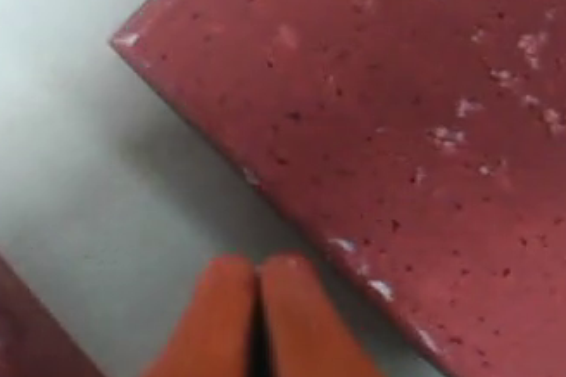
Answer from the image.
(1) Give the two-axis move, ignoring depth, that centers the gripper on the speckled brick at 489,40. Give it in cm. Answer in JSON. Use signs: + is right and down.
Solution: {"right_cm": 4.4, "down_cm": -2.5}
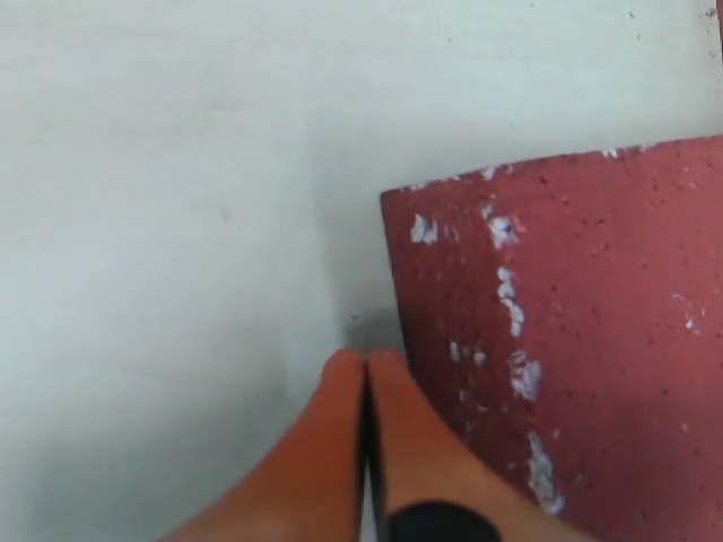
(2) Give the two-axis move, ignoring depth, that centers the gripper on the speckled brick at 538,335. Give it in cm. Answer in JSON. Positive means right and down.
Solution: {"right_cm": 3.4, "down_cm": -1.6}
